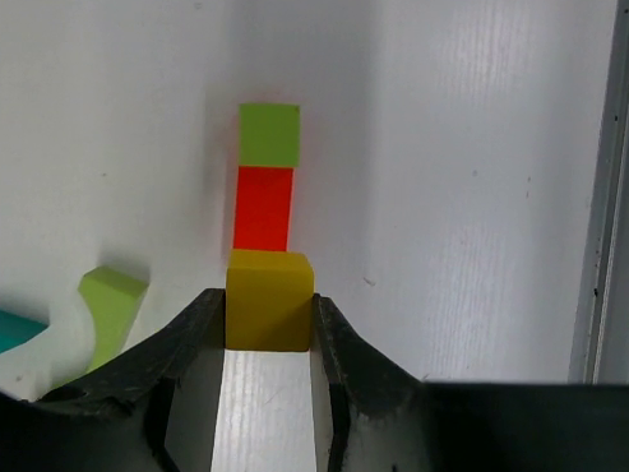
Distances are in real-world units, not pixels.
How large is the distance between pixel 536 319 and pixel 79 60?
253 mm

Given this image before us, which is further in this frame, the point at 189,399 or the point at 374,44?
the point at 374,44

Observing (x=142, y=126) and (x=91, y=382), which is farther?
(x=142, y=126)

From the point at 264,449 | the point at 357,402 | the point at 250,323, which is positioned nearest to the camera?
the point at 357,402

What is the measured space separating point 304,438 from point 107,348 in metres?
0.11

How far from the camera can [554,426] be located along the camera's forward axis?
0.03 m

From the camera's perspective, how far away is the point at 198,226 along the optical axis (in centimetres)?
23.6

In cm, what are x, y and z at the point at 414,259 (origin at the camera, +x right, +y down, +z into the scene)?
(4.8, 1.2, 24.9)

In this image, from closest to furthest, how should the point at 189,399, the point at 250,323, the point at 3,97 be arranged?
the point at 189,399 < the point at 250,323 < the point at 3,97

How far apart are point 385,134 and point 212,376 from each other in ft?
0.51

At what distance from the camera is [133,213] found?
9.14 inches

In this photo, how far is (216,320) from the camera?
12.5 centimetres

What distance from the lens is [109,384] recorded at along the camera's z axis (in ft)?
0.25

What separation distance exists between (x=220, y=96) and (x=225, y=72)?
0.44 inches

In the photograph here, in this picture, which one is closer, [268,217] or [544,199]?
[268,217]

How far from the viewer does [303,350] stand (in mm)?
144

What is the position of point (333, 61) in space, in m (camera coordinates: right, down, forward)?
(0.009, -0.080, 0.234)

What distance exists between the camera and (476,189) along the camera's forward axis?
0.813 feet

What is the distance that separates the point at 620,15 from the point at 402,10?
10.5cm

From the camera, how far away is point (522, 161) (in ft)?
0.82

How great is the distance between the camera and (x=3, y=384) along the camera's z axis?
0.23 m

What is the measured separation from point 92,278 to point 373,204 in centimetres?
13.2

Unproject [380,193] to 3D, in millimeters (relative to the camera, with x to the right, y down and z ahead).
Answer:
(31, -20, 243)
